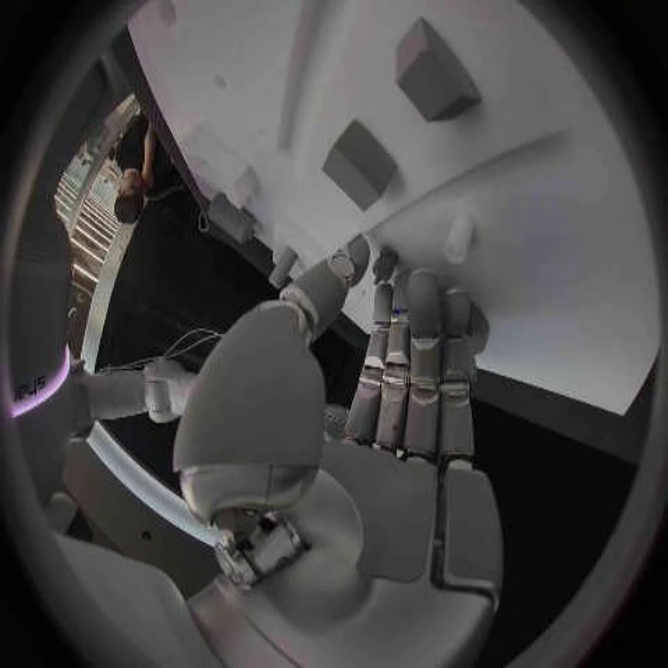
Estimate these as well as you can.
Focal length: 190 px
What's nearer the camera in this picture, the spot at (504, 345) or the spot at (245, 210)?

That would be the spot at (504, 345).

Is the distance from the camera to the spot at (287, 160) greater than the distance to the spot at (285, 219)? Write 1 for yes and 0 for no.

0

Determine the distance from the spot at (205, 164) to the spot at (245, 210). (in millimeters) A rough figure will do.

Around 77 mm.

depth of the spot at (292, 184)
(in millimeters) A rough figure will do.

I'd say 112 mm.

